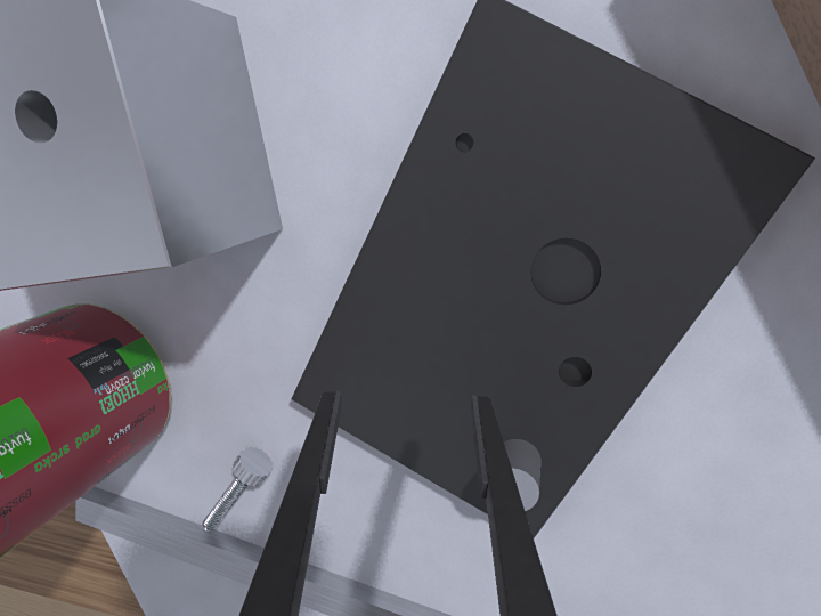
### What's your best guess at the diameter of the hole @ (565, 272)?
2 centimeters

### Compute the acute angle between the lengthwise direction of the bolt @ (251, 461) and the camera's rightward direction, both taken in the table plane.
54 deg

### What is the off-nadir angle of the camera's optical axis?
21 deg

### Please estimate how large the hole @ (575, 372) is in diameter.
1 centimeter

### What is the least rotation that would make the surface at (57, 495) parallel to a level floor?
89 deg

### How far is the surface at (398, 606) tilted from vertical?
0 deg

